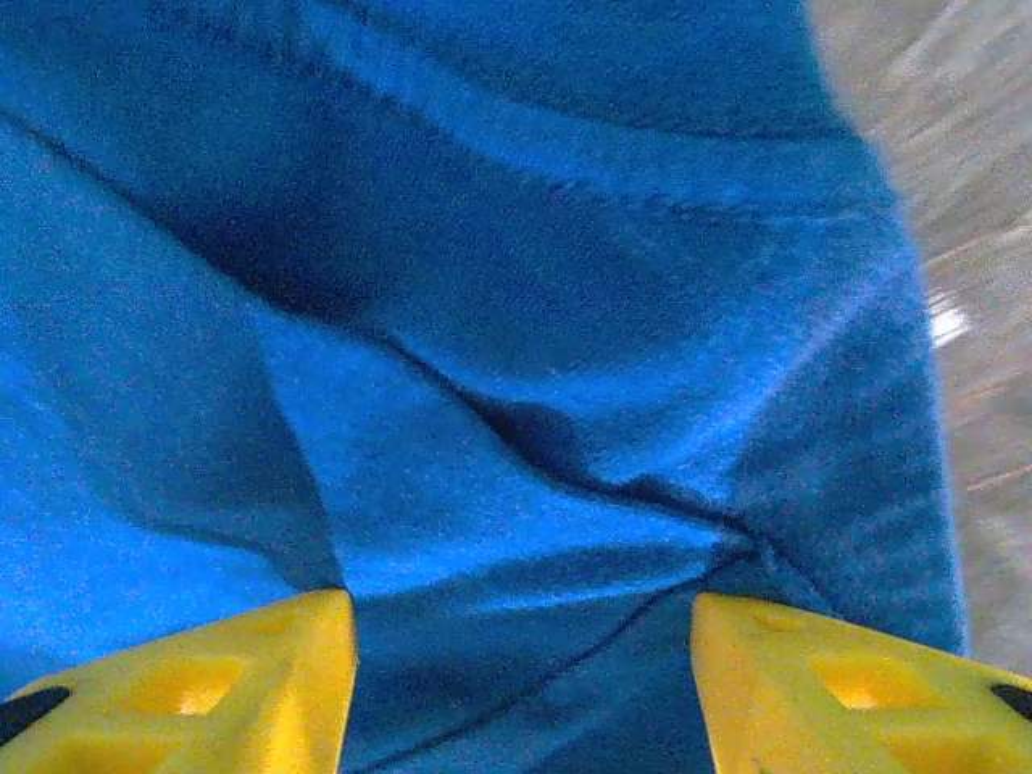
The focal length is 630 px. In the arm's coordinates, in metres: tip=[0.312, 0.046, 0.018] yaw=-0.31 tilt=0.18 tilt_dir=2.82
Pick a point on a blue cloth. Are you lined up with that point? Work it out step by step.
Blue cloth: at (503, 315)
Where the gripper would land: (525, 618)
Offset right in the image ≈ -0.002 m
Offset up in the image ≈ 0.048 m
Image right, in the arm's axes = (cos(yaw), sin(yaw)) = (cos(-0.31), sin(-0.31)) = (0.952, -0.305)
Image up, in the arm's axes = (-sin(yaw), cos(yaw)) = (0.305, 0.952)
Move = offset right * image right + offset up * image up = -0.002 * (0.952, -0.305) + 0.048 * (0.305, 0.952) = (0.013, 0.046) m
Goal = tip + move = (0.312, 0.046) + (0.013, 0.046) = (0.325, 0.092) m
Distance to move = sqrt(0.013^2 + 0.046^2) = 0.048 m
Lined up (within 0.02 m)? 0.048 >= 0.02, so no
